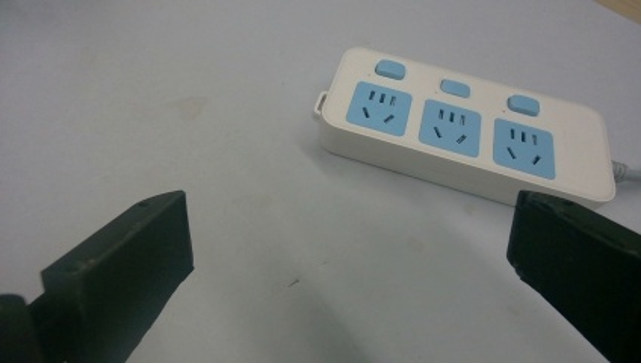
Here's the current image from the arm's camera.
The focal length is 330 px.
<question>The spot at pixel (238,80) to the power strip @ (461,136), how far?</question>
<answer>0.156 m</answer>
